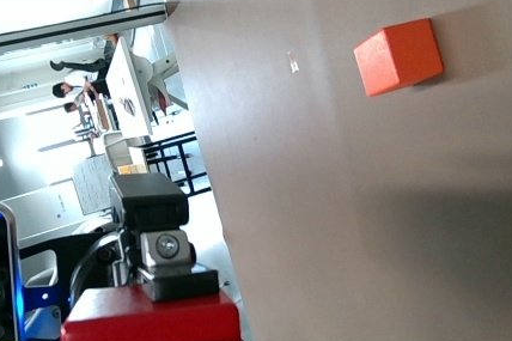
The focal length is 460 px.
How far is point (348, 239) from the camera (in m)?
0.663
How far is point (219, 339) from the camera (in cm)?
14.7
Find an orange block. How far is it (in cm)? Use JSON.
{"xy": [397, 58], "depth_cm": 39.0}
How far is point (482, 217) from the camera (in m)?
0.411
